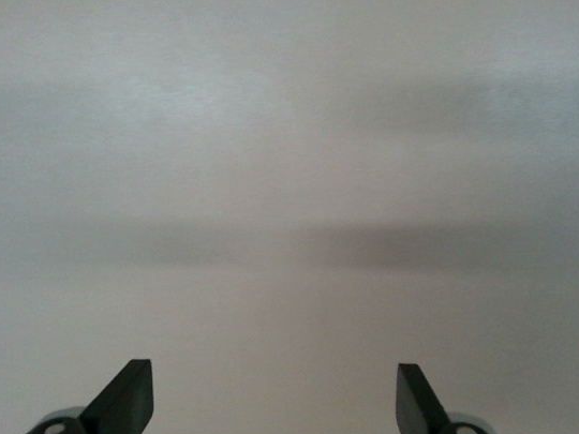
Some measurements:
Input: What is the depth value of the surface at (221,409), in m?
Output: Maybe 0.342 meters.
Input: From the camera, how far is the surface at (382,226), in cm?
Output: Maybe 29.0 centimeters.
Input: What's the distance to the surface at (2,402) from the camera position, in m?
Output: The depth is 0.361 meters.
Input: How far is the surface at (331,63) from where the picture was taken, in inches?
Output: Its depth is about 10.5 inches.
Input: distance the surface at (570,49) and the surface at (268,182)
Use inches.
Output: About 8.1 inches.
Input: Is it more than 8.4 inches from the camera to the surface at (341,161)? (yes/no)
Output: Yes
